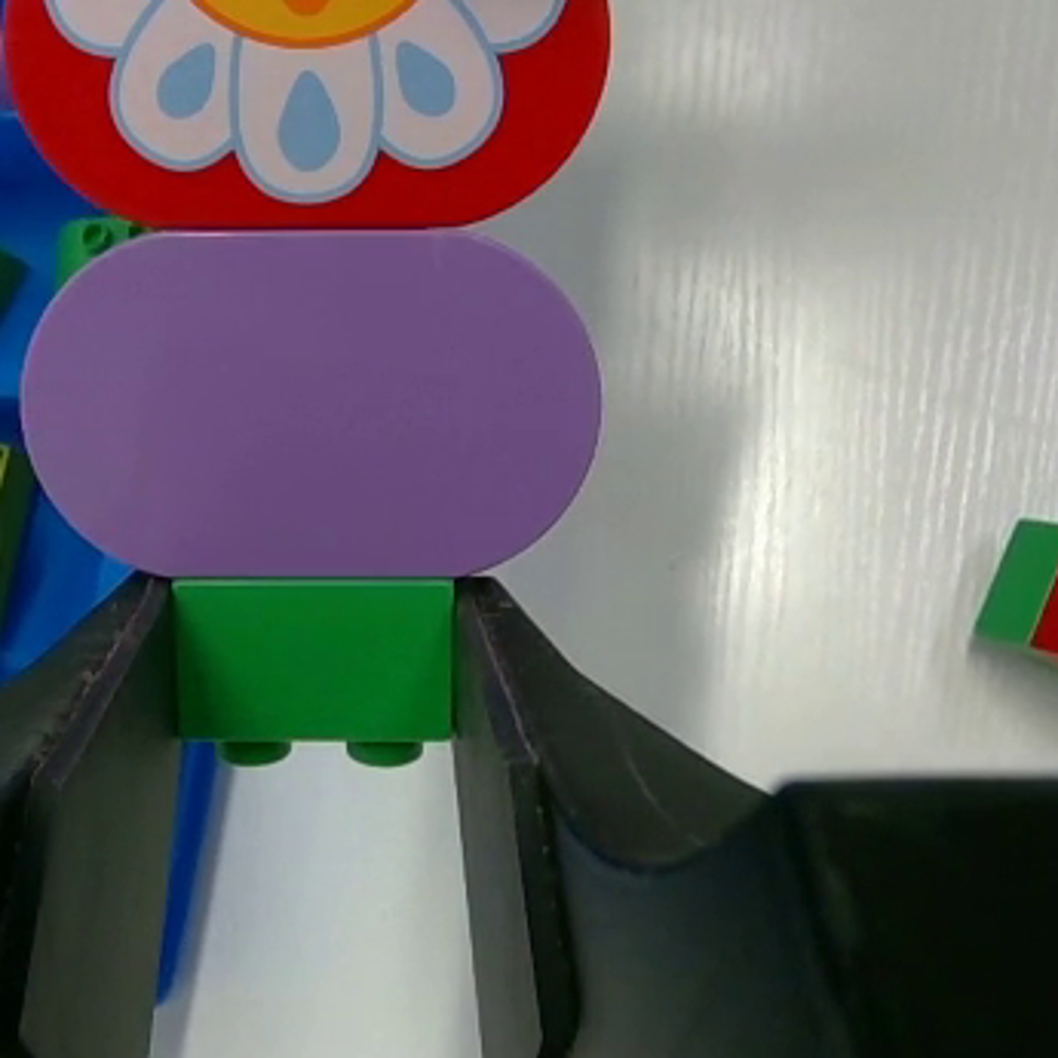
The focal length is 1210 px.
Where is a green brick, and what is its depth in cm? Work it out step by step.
Pixel: (283, 660)
Edge pixels: (312, 581), (312, 740)
Span in the image = 740 - 581 = 159 px
Real span: about 1.9 cm
Depth = focal length * real span / span in the image = 1210 * 1.9 / 159 = 14.5 cm
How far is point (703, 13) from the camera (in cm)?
36.4
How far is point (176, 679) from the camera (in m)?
0.14
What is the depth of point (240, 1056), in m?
0.35
